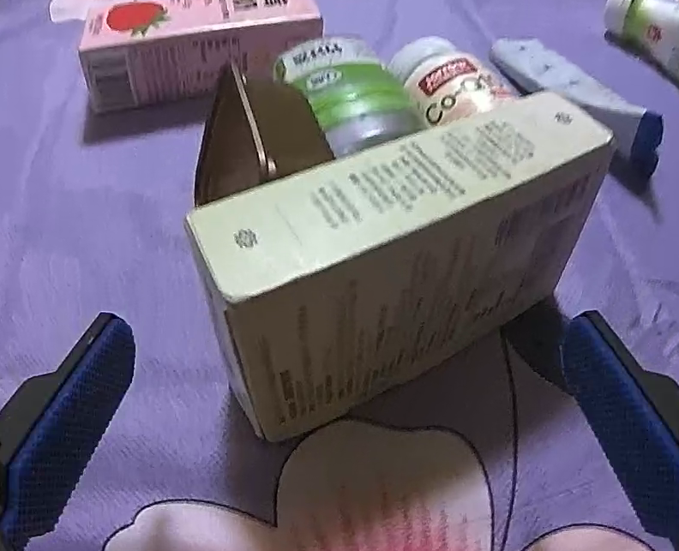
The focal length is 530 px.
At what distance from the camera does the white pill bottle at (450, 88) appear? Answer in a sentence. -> The camera's distance to the white pill bottle at (450, 88) comes out to 189 millimeters.
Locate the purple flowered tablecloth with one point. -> (3, 230)
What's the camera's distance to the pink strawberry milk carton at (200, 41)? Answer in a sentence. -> The picture puts the pink strawberry milk carton at (200, 41) at a depth of 223 millimeters.
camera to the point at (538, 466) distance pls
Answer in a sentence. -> Looking through the camera, the point at (538, 466) is about 152 millimeters away.
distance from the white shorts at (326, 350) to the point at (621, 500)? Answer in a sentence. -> I can't see the white shorts here.
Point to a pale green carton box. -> (399, 238)
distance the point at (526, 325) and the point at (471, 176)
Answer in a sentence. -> A string stretched from the point at (526, 325) to the point at (471, 176) would measure 80 millimeters.
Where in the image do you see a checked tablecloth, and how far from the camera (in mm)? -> I'd need a view that shows the checked tablecloth, and this one doesn't.
